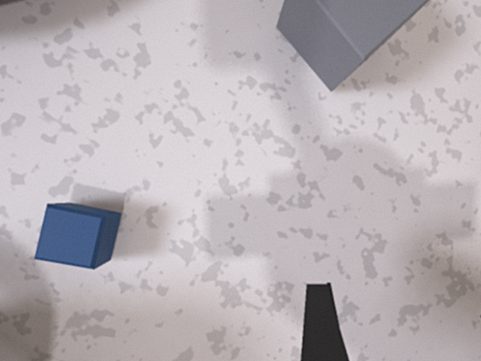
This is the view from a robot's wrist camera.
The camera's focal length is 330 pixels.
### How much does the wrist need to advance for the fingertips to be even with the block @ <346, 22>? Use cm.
Approximately 6.0 centimetres.

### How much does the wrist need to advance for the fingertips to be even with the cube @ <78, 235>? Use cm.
Approximately 2.9 centimetres.

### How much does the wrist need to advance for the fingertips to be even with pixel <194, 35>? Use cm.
Approximately 8.7 centimetres.

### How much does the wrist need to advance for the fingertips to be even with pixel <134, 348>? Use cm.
Approximately 2.2 centimetres.

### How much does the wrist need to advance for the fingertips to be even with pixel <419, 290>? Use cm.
Approximately 4.6 centimetres.

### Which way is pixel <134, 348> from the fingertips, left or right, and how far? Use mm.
Left by 89 millimetres.

